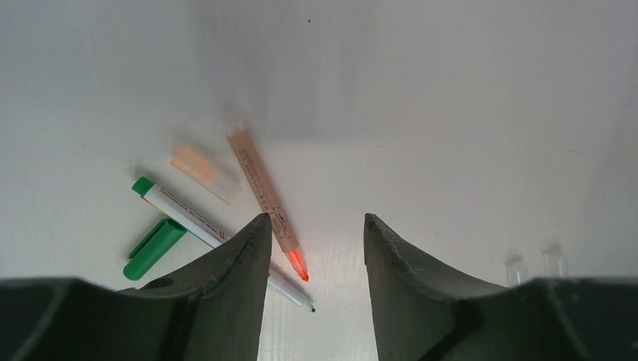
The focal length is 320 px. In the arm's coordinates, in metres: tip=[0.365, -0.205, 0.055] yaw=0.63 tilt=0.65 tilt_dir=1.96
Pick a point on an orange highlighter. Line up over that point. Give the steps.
Orange highlighter: at (238, 133)
Spot straight below the gripper: (304, 193)
Offset right in the picture ~ -0.035 m
Offset up in the picture ~ 0.037 m
Picture right, in the arm's axes = (cos(yaw), sin(yaw)) = (cos(0.63), sin(0.63)) = (0.808, 0.589)
Picture up, in the arm's axes = (-sin(yaw), cos(yaw)) = (-0.589, 0.808)
Move = offset right * picture right + offset up * picture up = -0.035 * (0.808, 0.589) + 0.037 * (-0.589, 0.808) = (-0.050, 0.009) m
Target = tip + move = (0.365, -0.205) + (-0.050, 0.009) = (0.315, -0.196) m
Distance to move = sqrt((-0.050)**2 + 0.009**2) = 0.051 m
Lined up to begin with (within 0.02 m)? 0.051 >= 0.02, so no
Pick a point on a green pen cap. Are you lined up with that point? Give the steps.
Green pen cap: at (167, 232)
Spot straight below the gripper: (304, 193)
Offset right in the picture ~ -0.077 m
Offset up in the picture ~ -0.017 m
Picture right, in the arm's axes = (cos(yaw), sin(yaw)) = (cos(0.63), sin(0.63)) = (0.808, 0.589)
Picture up, in the arm's axes = (-sin(yaw), cos(yaw)) = (-0.589, 0.808)
Move = offset right * picture right + offset up * picture up = -0.077 * (0.808, 0.589) + (-0.017) * (-0.589, 0.808) = (-0.052, -0.059) m
Target = tip + move = (0.365, -0.205) + (-0.052, -0.059) = (0.313, -0.264) m
Distance to move = sqrt((-0.052)**2 + (-0.059)**2) = 0.079 m
Lined up (within 0.02 m)? 0.079 >= 0.02, so no
